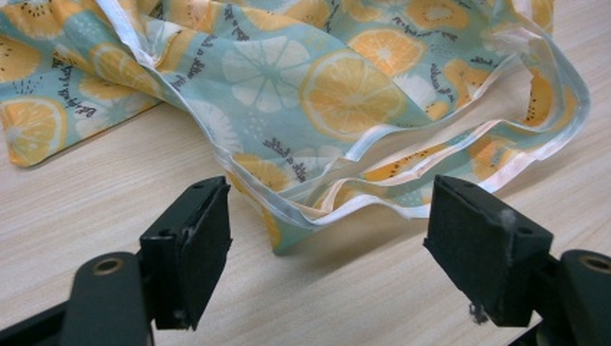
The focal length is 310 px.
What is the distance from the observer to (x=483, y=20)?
191mm

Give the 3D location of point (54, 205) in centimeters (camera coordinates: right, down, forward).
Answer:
(-12.3, 1.6, 15.1)

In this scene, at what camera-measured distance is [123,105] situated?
18.0 centimetres

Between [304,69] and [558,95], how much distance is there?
0.118 meters

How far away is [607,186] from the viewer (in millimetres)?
160

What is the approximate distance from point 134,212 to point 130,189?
14 millimetres

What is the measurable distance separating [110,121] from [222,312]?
0.124 metres

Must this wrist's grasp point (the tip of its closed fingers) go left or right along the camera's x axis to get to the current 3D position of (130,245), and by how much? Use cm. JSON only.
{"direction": "left", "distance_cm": 8.9}

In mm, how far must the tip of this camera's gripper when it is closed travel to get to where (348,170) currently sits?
43

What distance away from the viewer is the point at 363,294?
13.5 cm

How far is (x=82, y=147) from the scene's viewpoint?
16.9 centimetres

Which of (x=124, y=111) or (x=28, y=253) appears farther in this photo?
(x=124, y=111)

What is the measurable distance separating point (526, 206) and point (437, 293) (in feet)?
0.218

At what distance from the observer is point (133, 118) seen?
18.0 centimetres

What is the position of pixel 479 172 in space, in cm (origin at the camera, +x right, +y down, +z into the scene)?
(8.7, -0.1, 15.6)

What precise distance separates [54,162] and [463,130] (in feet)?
0.734

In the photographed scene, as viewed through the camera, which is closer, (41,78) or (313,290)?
(313,290)

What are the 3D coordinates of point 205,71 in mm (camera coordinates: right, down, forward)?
(-45, -46, 140)

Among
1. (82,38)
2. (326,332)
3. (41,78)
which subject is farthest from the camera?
(41,78)

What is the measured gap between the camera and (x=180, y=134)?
0.573ft

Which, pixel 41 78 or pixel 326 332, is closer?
pixel 326 332

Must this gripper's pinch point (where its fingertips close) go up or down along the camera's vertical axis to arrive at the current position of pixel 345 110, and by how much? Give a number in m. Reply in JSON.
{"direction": "up", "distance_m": 0.036}

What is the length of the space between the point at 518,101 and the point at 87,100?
25.6 centimetres

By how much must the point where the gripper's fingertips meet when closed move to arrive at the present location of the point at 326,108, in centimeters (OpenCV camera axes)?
(0.0, -3.7, 2.9)

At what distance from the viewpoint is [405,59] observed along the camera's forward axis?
19.2 centimetres

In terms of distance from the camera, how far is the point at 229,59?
137mm

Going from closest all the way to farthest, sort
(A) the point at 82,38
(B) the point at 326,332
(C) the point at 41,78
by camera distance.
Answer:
(B) the point at 326,332
(A) the point at 82,38
(C) the point at 41,78
